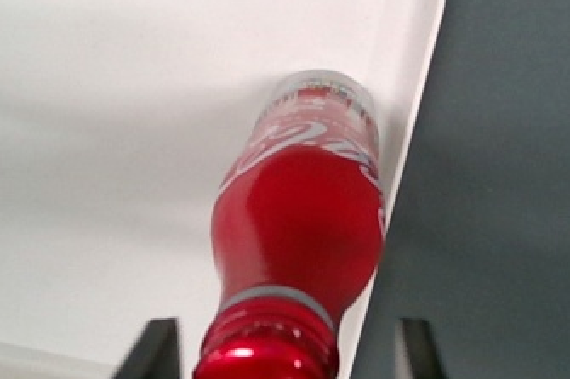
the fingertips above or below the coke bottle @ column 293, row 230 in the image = below
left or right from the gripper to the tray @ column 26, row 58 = left
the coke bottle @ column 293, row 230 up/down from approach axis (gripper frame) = 1 inch up
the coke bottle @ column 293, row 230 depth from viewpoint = 6 inches
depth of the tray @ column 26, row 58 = 12 inches
